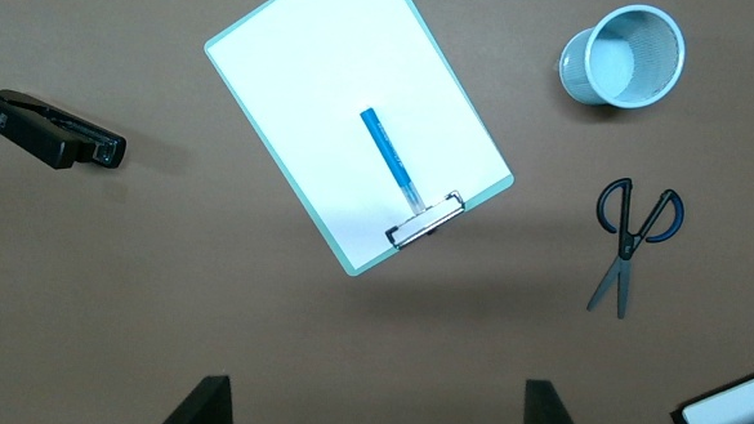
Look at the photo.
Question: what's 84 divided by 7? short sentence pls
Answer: 84 divided by 7 is 12.

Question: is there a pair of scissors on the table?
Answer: yes, there is

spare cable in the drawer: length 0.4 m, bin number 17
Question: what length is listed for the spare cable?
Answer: 0.4 m

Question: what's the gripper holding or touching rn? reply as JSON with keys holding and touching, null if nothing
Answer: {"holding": null, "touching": null}

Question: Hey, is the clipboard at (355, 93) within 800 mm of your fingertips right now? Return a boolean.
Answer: true

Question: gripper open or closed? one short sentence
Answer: The gripper is open.

